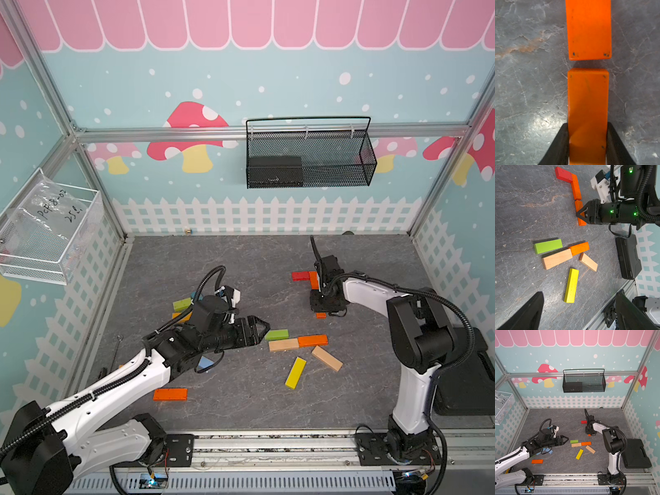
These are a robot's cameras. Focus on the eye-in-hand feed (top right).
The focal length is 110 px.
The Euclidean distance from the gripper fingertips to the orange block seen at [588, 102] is 3.4 cm.
